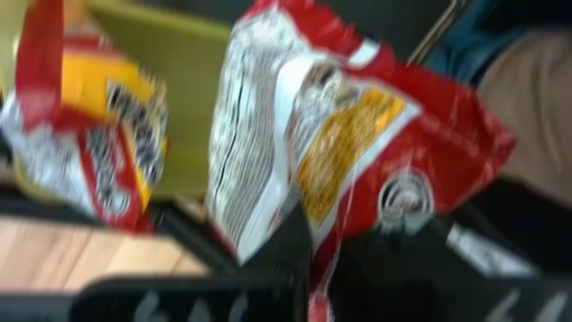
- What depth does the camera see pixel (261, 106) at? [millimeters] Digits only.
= 101
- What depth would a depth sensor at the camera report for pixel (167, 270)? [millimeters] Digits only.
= 362
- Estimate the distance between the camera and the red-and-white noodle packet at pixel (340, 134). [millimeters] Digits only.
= 85
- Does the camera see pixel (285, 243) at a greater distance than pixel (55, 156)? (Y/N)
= N
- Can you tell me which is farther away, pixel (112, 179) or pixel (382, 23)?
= pixel (382, 23)
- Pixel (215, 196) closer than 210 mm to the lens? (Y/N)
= Y
